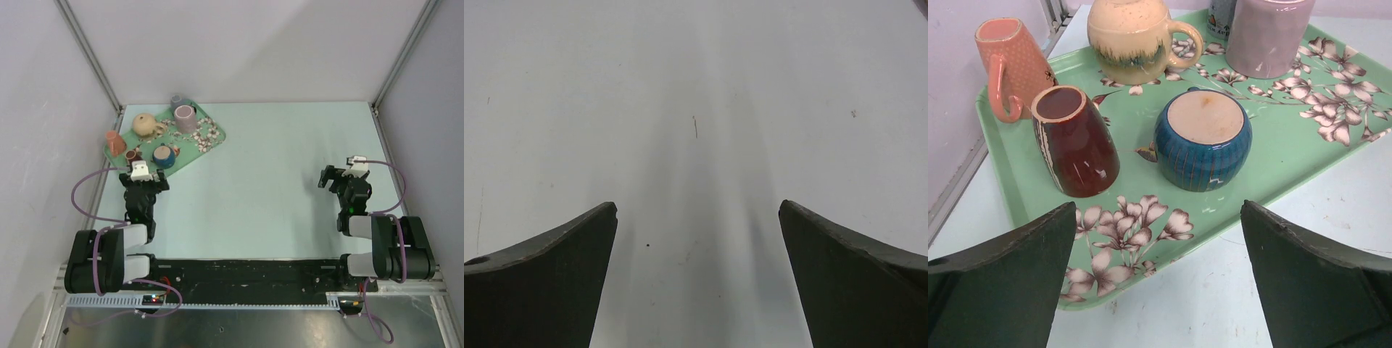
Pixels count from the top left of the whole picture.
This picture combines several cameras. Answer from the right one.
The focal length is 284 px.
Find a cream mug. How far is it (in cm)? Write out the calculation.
Pixel: (1132, 37)
Endpoints: (1090, 42), (1202, 42)
Apparent span = 1202 - 1090 = 112 px
Real span ≈ 12.7 cm
Depth = focal length · real span / apparent span = 284 · 12.7 / 112 = 32.2 cm
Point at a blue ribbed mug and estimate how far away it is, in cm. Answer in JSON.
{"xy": [1202, 145], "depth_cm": 21.6}
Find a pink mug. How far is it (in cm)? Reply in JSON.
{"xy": [1008, 61], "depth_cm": 27.3}
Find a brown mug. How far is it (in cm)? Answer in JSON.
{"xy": [1076, 145], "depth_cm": 21.7}
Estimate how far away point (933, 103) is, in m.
0.301
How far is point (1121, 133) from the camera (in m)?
0.308
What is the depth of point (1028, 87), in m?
0.297
